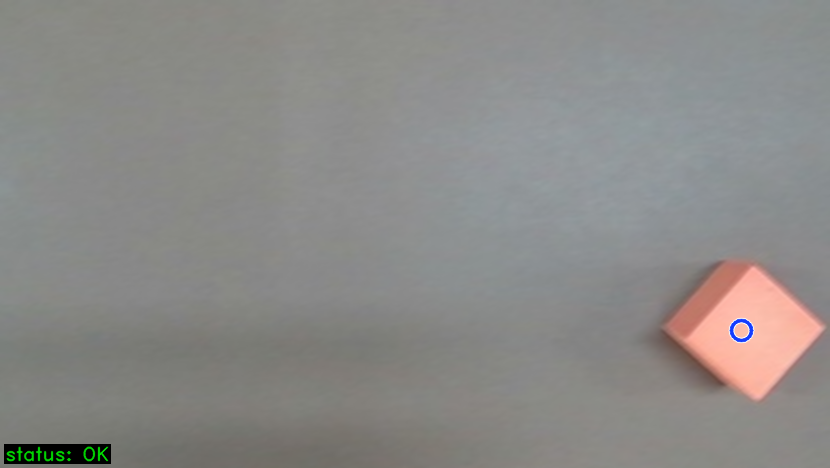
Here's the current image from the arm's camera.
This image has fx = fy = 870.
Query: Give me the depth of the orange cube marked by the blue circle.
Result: 528 millimetres.
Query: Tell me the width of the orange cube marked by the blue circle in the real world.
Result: Roughly 74 millimetres.
